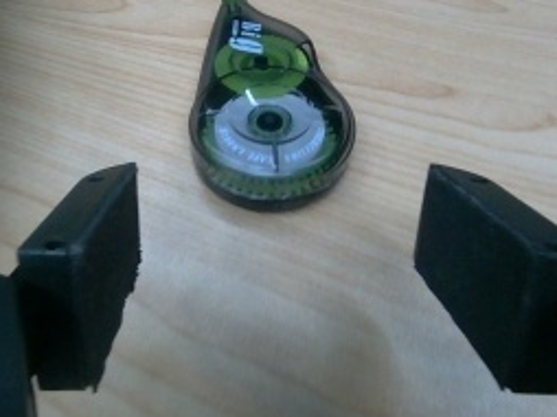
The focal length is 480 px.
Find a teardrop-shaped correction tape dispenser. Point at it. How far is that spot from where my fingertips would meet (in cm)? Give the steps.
Where the fingertips would meet: at (268, 214), depth ≈ 11.2 cm
Teardrop-shaped correction tape dispenser: at (273, 121), depth ≈ 14.0 cm
Forward = object depth - fingertip depth = 14.0 - 11.2 = 2.8 cm
Right of the fingertips ≈ 0.3 cm
Down from the fingertips ≈ -2.5 cm
Total distance = √(forward² + right² + down²) = √(2.8² + 0.3² + (-2.5)²) = 3.8 cm
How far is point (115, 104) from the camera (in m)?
0.166
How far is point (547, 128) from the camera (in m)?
0.155
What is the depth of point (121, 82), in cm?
17.2
